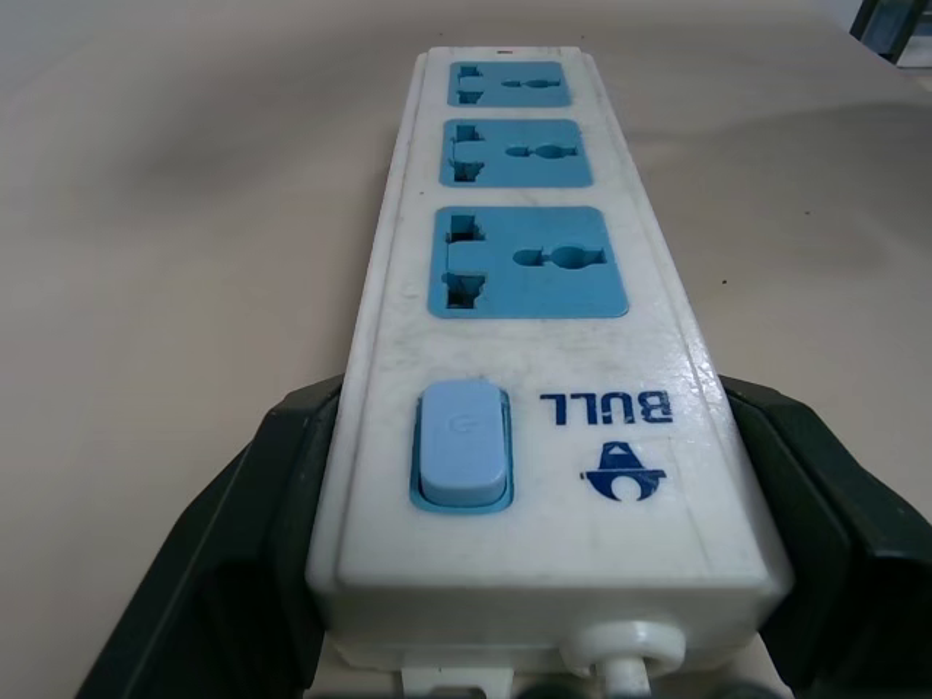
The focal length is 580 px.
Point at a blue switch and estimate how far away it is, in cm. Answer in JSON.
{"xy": [462, 444], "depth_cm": 7.0}
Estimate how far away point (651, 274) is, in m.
0.100
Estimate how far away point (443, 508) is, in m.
0.068
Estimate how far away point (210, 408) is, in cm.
11.9
